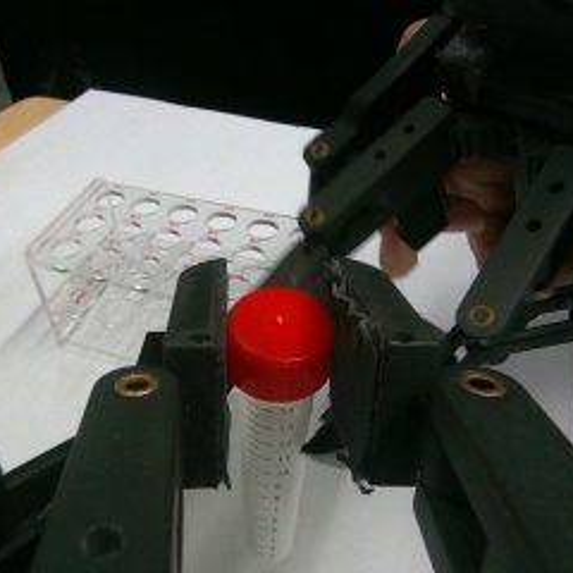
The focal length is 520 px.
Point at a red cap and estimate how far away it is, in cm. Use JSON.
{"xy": [280, 337], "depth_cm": 9.1}
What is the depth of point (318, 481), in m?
0.25
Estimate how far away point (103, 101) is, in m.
0.57
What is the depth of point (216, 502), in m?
0.25
